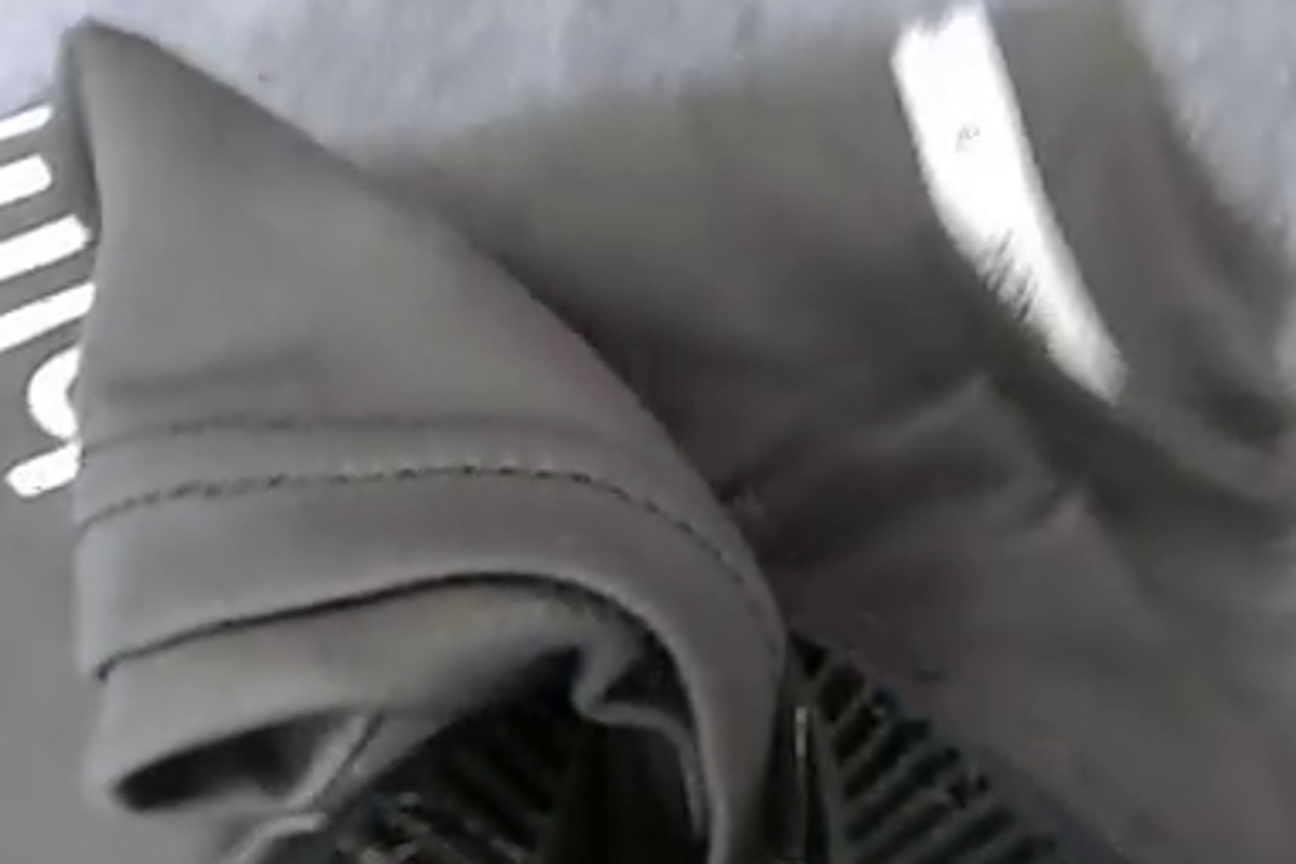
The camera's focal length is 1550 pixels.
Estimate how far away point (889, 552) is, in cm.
19.3
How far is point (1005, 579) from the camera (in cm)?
19.5
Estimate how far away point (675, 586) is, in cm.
12.1
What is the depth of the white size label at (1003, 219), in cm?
19.2
